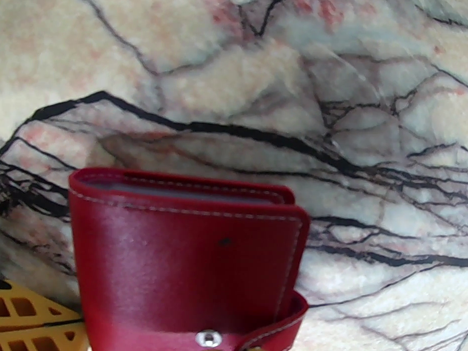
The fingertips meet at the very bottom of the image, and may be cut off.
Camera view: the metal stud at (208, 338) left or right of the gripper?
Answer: left
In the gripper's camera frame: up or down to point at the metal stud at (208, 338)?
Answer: down
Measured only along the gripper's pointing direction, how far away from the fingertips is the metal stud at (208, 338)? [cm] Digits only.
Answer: 1
